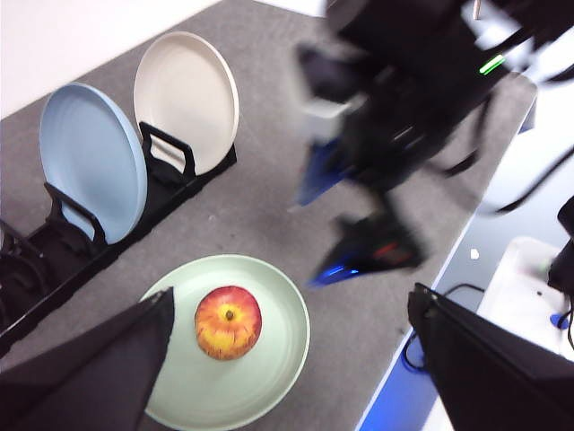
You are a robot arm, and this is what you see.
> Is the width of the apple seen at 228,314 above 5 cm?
Yes.
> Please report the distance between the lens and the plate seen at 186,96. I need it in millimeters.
Approx. 609 mm.
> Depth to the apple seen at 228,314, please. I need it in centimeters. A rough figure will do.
Approx. 42 cm.
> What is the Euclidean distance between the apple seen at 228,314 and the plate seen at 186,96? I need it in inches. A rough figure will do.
Approx. 14 in.
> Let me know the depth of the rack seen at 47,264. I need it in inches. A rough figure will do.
Approx. 20 in.
